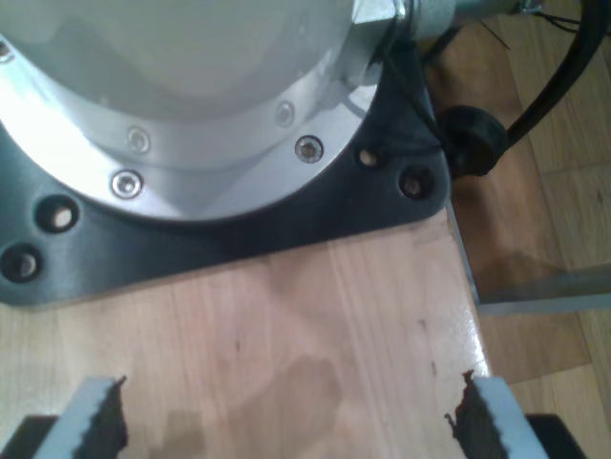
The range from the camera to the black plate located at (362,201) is 0.19 meters.
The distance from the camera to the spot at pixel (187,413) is 0.18 meters.
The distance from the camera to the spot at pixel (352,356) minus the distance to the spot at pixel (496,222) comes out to -0.74 meters.
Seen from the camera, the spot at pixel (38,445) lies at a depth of 0.11 meters.
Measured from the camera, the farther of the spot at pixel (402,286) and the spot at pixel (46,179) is the spot at pixel (402,286).
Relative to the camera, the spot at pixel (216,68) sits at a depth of 0.09 meters.
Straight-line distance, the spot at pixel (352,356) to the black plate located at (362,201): 0.05 meters.
